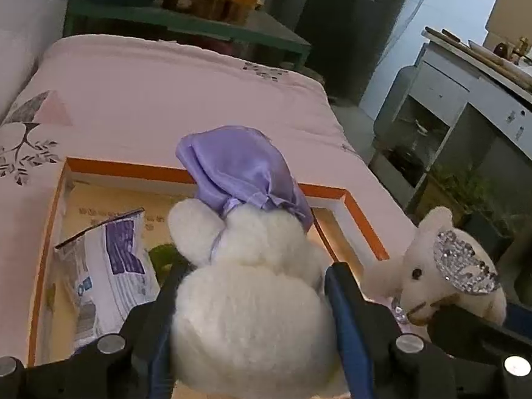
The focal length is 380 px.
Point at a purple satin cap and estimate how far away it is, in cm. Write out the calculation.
Location: (234, 165)
Opposite edges: (207, 204), (284, 161)
Apparent size = √((284 - 207)² + (204 - 161)²) = 88 px
True size ≈ 3.3 cm
Distance = focal length × true size / apparent size = 380 × 3.3 / 88 = 14.2 cm
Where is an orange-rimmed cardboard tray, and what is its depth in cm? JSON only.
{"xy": [95, 190], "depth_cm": 31.9}
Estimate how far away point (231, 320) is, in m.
0.086
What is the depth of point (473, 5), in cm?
175.7
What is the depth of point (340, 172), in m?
0.526
